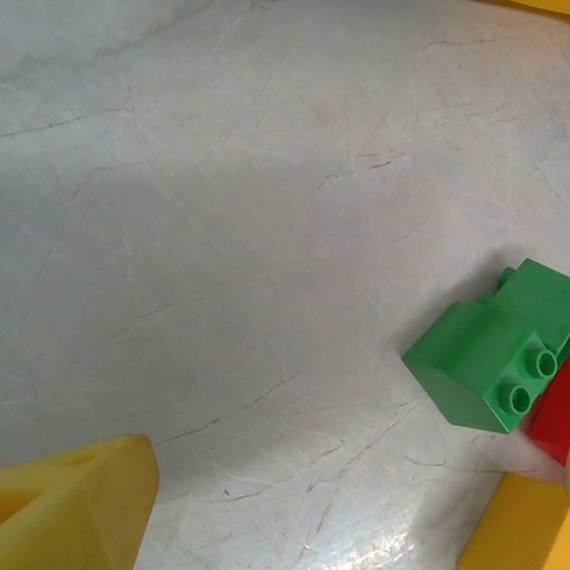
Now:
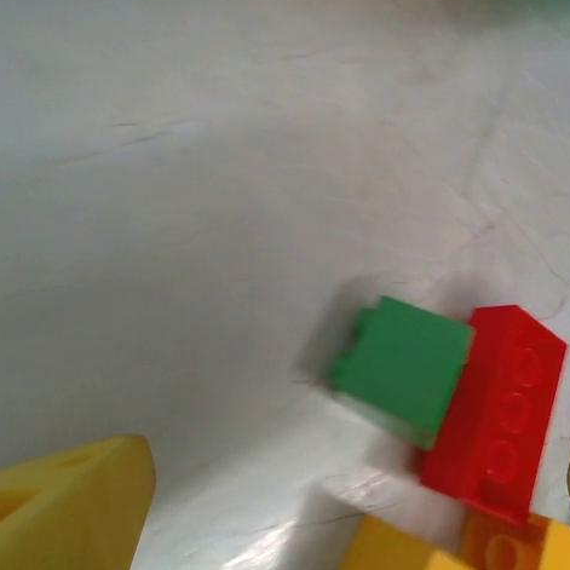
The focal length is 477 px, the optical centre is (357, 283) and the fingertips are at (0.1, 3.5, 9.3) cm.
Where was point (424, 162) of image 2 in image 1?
[560, 201]
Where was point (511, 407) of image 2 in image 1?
out of view
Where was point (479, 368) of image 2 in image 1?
out of view
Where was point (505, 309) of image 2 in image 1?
out of view
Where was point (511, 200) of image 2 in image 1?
out of view
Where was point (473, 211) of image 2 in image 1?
out of view
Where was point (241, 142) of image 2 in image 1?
[436, 174]
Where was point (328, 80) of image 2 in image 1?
[495, 133]
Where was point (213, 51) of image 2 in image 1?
[421, 108]
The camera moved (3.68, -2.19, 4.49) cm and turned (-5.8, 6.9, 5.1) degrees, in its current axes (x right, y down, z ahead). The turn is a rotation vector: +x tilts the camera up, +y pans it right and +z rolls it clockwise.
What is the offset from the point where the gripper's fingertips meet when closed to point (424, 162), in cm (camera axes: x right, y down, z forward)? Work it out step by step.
Same point in image 1: (560, 201)
Lens distortion: small
Without the rotation = (560, 201) rotated by (5.8, -6.9, -5.1) degrees = (489, 140)
Disparity in x = 489 - 424 = 65 px
Pixels from centre = 489 - 357 = 132 px
Depth = (focal length × move right - pixels from centre × move ahead) / disparity = (477 × 3.68 - 132 × 4.49) / 65 = (1755.36 - 592.68) / 65 = 1162.68 / 65 = 17.9 cm
Right of the camera = (x - centre x) × depth / focal length = (424 - 357) × 17.9 / 477 = 2.5 cm
Down from the camera = (y - centre y) × depth / focal length = (162 - 283) × 17.9 / 477 = -4.5 cm
From the fingertips = (right, down, depth) - fingertips = (2.5, -4.5, 17.9) - (0.1, 3.5, 9.3) = (2.4, -8.0, 8.6) cm
Is that point where the fingertips would close? no
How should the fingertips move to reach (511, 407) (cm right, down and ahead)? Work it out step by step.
Same point in image 1: out of view, so can't triangulate
Depth ≈ 15.3 cm
Right of the camera = (x - centre x) × depth / focal length = (511 - 357) × 15.3 / 477 = 4.9 cm
Down from the camera = (y - centre y) × depth / focal length = (407 - 283) × 15.3 / 477 = 4.0 cm
From the fingertips = (right, down, depth) - fingertips = (4.9, 4.0, 15.3) - (0.1, 3.5, 9.3) = (4.8, 0.5, 6.0) cm
Is that point where the fingertips would close? no
